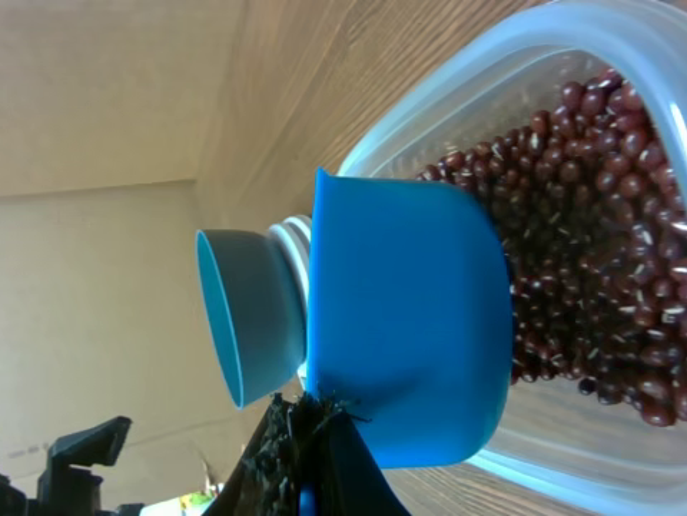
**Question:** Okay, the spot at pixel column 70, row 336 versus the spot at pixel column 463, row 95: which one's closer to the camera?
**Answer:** spot at pixel column 463, row 95

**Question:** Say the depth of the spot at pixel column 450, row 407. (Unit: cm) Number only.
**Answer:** 10.5

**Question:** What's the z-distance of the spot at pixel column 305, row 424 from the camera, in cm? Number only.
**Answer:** 8.0

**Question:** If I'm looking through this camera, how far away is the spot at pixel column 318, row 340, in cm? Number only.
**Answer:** 10.2

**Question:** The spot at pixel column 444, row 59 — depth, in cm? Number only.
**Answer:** 23.7

